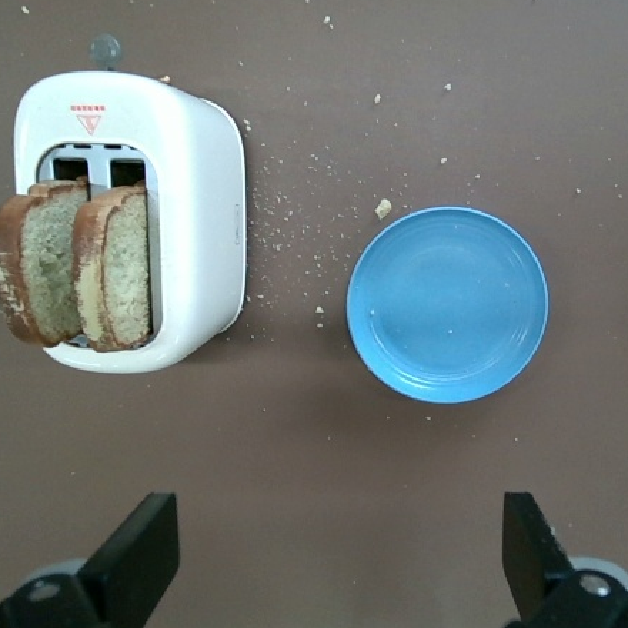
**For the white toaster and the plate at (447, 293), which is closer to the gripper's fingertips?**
white toaster

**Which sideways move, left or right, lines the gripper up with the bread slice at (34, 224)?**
left

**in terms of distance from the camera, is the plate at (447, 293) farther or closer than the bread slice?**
farther

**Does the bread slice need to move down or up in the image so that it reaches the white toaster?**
up

